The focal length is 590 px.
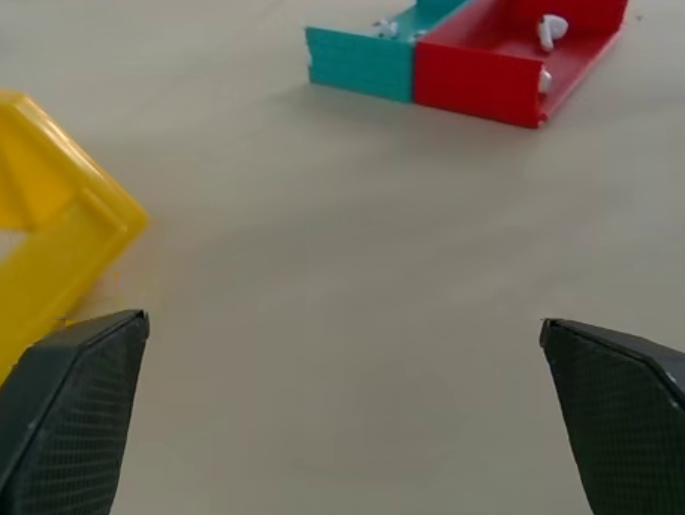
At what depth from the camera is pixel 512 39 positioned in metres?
0.414

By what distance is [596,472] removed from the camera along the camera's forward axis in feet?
0.274

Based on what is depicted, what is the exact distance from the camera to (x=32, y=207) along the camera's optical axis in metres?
0.249

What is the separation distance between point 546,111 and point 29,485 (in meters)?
0.329

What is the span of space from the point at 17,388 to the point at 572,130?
0.319 metres

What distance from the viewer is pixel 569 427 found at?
93mm

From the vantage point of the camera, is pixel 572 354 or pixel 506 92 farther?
pixel 506 92

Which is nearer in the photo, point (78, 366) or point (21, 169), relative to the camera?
point (78, 366)

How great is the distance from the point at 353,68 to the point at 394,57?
31 mm

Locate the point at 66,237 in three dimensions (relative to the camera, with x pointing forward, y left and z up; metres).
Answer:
(0.212, 0.102, 0.008)

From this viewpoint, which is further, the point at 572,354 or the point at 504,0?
the point at 504,0

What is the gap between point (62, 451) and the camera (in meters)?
0.062

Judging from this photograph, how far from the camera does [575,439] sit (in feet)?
0.300

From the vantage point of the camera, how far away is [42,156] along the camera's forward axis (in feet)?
0.765

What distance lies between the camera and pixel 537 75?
1.018 ft

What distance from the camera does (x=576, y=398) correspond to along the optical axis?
9.1cm

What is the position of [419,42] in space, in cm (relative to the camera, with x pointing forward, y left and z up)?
(33.9, -4.2, 11.8)

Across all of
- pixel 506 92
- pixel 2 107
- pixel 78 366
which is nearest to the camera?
pixel 78 366

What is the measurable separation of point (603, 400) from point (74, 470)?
2.76 inches

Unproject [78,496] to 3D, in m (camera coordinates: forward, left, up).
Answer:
(0.066, 0.031, -0.028)

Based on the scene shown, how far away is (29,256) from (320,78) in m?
0.245

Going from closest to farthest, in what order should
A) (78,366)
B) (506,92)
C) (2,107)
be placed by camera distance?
(78,366) → (2,107) → (506,92)

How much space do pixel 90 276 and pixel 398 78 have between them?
0.222 meters
